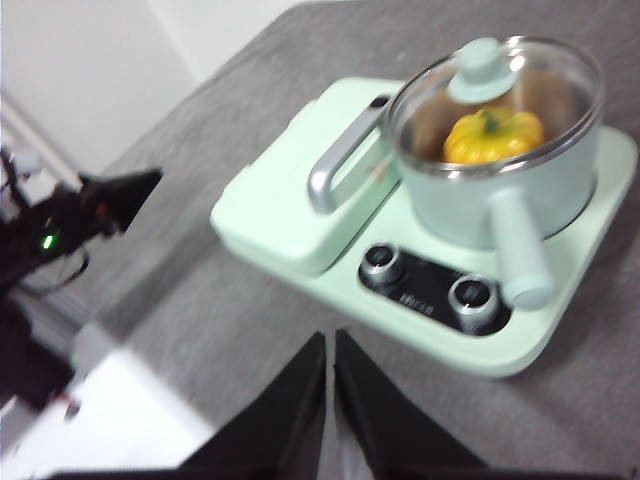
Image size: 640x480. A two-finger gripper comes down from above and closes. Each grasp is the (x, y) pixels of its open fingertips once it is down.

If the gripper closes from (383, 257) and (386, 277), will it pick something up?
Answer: No

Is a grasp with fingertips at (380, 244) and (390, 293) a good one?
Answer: Yes

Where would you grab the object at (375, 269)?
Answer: [[370, 242], [399, 297]]

